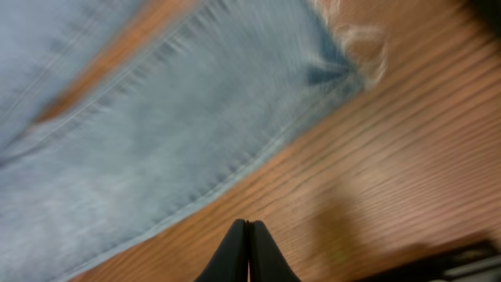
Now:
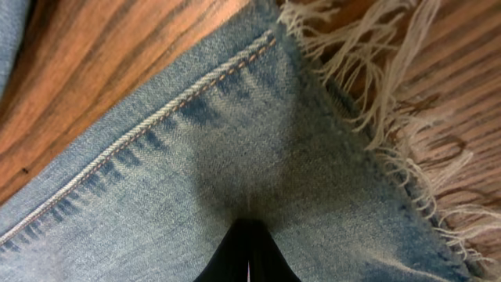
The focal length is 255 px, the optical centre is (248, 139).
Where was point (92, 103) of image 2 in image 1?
out of view
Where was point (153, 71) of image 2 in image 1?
out of view
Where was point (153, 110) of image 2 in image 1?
out of view
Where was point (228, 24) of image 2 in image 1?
out of view
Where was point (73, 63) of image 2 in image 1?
out of view
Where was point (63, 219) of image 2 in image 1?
[161, 61]
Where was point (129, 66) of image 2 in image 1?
out of view
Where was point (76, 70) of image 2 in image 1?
out of view
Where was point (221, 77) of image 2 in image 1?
out of view
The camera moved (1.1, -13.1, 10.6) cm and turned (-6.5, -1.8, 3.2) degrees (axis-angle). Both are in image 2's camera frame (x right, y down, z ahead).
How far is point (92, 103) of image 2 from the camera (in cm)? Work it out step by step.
In image 1: out of view, so can't triangulate
Depth by eye ≈ 8.3 cm
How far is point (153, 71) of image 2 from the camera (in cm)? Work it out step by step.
In image 1: out of view, so can't triangulate
Depth by eye ≈ 7.3 cm
